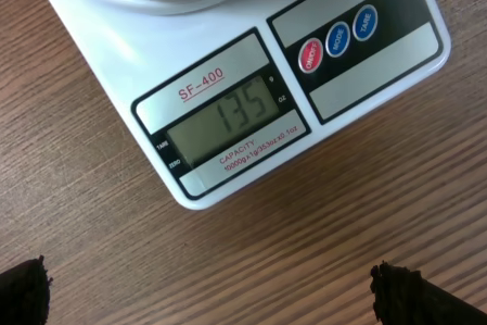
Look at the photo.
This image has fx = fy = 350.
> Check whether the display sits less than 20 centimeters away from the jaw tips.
yes
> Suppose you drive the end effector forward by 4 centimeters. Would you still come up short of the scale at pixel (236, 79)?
yes
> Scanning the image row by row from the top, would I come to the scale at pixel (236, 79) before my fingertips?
Yes.
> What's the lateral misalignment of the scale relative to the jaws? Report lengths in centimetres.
I'd say 0.8 centimeters to the right.
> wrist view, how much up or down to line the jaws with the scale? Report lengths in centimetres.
Jog 3.3 centimeters up.
